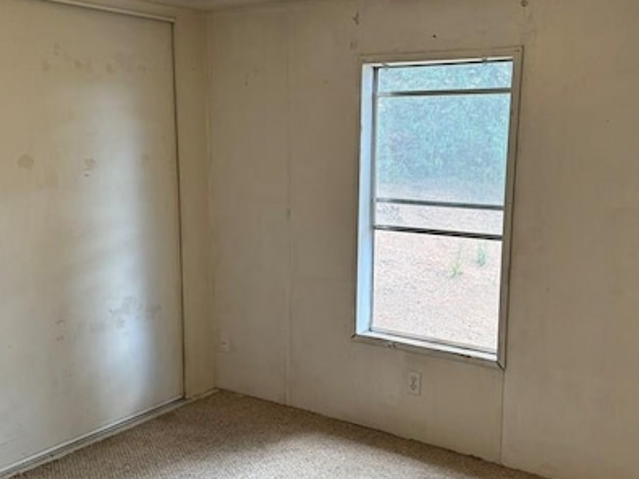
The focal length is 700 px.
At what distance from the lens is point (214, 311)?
4.25 m

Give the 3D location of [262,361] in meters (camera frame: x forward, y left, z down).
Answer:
(4.09, 0.33, 0.71)

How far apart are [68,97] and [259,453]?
1.93m

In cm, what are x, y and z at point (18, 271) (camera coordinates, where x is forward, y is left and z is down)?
(323, 136, 14)

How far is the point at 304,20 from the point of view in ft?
12.0

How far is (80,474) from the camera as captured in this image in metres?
3.23

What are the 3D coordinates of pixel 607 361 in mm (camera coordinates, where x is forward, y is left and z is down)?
(2974, -1237, 524)

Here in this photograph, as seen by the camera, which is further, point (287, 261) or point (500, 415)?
point (287, 261)

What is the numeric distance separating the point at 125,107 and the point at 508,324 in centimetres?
218

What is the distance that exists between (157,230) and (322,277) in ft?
3.07

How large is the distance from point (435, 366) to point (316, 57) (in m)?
1.68

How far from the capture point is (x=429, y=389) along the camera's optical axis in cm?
348

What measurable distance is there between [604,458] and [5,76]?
3.09 m

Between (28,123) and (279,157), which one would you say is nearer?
(28,123)

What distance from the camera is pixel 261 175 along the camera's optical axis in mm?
3928

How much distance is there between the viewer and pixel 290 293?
12.8 feet

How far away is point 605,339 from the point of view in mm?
2968

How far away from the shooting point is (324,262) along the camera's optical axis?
3.75m

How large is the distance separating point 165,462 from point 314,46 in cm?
219

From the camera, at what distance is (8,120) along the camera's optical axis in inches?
123
